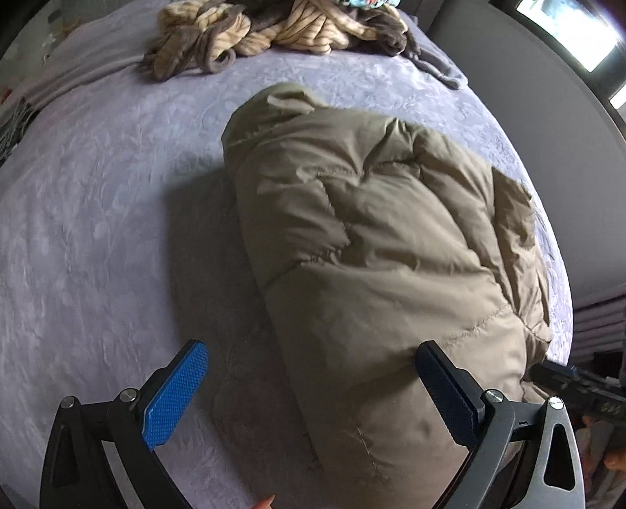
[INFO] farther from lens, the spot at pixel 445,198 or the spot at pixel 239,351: spot at pixel 239,351
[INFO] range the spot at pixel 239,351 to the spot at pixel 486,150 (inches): 19.9
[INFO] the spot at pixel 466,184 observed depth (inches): 6.2
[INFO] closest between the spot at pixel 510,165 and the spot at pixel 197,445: spot at pixel 197,445
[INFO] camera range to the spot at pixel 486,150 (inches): 14.2
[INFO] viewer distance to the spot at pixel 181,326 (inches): 7.5
